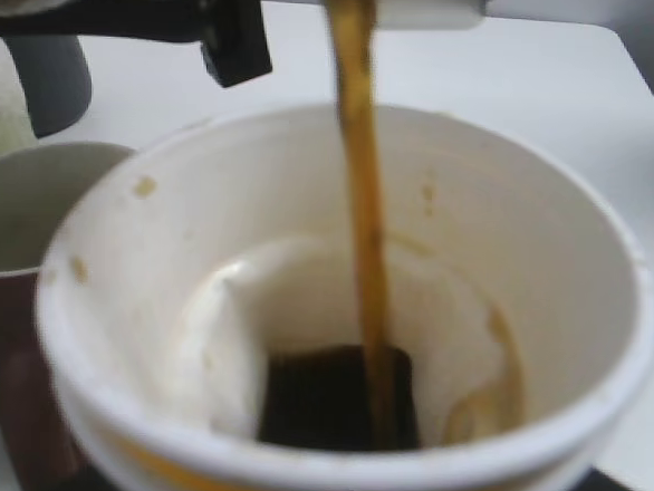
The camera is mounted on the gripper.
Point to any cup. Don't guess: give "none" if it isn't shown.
(548, 354)
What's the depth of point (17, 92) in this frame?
25.6 cm
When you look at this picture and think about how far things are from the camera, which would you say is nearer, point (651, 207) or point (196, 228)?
point (196, 228)
